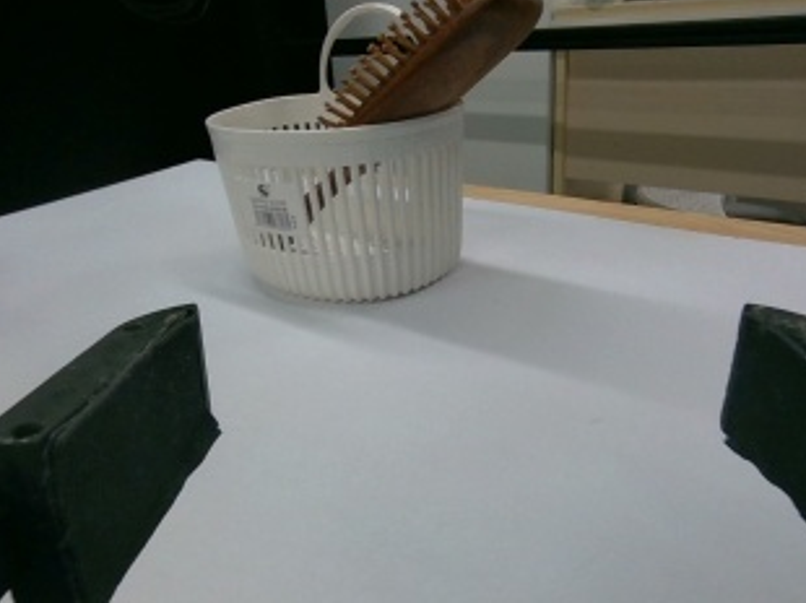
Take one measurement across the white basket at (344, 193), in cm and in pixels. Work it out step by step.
True span ≈ 14.6 cm
Edges: (243, 242), (453, 106)
Span in the image = √((453 − 243)² + (242 − 106)²) = 250 px
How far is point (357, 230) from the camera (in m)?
0.304
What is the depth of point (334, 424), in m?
0.233
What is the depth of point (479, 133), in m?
1.580
